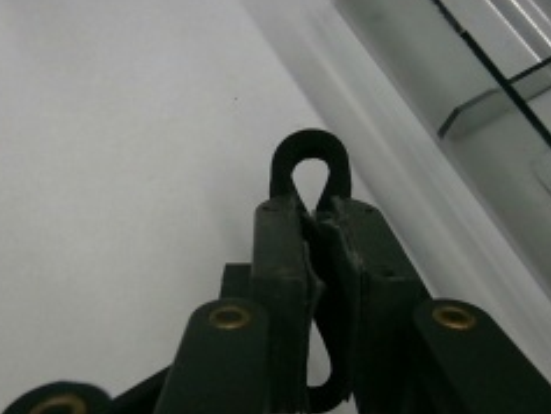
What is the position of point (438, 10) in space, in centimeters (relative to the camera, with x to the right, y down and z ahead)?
(3.5, -4.3, 10.9)

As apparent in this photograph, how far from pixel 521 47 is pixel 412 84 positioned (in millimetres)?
46

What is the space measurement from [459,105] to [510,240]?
0.041 metres

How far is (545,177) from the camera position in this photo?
105 millimetres

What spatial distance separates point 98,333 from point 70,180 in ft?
0.147

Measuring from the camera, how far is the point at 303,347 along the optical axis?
75 millimetres

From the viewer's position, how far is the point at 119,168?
146 mm

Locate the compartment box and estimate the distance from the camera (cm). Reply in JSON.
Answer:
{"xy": [408, 36], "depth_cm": 12.7}

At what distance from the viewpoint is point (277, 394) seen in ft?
0.243

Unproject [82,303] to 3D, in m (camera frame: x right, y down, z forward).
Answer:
(-0.052, 0.026, 0.135)

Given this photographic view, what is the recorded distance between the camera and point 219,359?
0.198 feet

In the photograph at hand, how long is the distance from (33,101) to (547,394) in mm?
151

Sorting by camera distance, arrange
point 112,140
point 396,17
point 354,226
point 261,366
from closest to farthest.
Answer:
1. point 261,366
2. point 354,226
3. point 396,17
4. point 112,140

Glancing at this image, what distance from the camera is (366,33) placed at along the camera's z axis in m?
0.151

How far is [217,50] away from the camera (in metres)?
0.158

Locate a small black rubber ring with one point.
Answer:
(310, 159)

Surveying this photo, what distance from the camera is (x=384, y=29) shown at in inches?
5.39

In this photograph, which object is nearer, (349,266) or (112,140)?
(349,266)

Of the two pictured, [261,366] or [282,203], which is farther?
[282,203]
